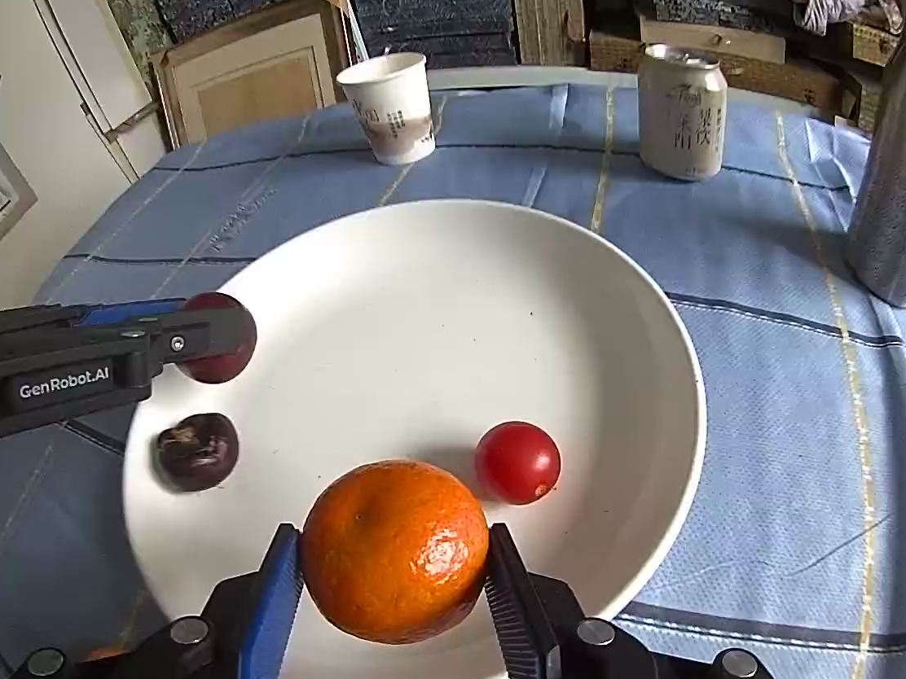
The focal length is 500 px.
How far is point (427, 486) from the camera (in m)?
0.11
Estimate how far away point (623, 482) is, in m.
0.17
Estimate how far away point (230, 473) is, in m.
0.22
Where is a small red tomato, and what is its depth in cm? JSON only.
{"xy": [517, 462], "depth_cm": 17.0}
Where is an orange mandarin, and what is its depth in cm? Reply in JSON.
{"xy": [396, 550], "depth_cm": 9.9}
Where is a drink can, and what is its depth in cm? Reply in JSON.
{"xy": [683, 111], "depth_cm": 24.4}
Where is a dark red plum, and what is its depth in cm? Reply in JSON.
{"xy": [222, 368], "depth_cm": 20.2}
